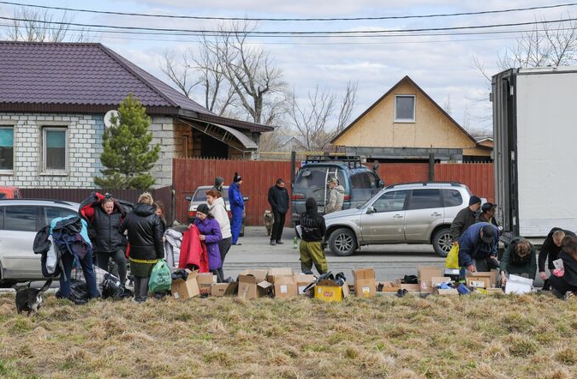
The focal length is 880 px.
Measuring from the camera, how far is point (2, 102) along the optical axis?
26057mm

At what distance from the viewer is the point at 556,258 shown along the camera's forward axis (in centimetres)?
1231

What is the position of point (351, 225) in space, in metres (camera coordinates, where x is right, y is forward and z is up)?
(1.36, 18.85, -0.78)

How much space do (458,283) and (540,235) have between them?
1613 mm

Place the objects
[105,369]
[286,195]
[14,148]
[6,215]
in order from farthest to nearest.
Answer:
1. [14,148]
2. [286,195]
3. [6,215]
4. [105,369]

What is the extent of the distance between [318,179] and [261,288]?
426 inches

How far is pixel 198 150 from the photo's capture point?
1249 inches

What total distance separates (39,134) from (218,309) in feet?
56.7

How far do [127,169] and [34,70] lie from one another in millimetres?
6546

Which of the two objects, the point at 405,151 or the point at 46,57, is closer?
the point at 46,57

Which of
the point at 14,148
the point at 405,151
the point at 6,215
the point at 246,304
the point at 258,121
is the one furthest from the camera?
the point at 258,121

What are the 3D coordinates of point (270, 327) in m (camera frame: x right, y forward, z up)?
(-0.20, 9.78, -1.54)

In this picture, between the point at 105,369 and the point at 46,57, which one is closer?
the point at 105,369

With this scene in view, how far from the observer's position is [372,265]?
56.0ft

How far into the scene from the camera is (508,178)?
13.6m

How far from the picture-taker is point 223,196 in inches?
925

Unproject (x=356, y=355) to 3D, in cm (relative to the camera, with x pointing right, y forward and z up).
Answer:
(66, 844, -160)

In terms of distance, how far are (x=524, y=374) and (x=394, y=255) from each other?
11381mm

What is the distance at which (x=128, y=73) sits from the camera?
28313mm

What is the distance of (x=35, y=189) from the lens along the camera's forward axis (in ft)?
78.6

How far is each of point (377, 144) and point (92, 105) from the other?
61.9 feet

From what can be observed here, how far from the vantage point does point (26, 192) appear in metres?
24.2

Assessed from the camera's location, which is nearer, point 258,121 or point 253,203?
point 253,203
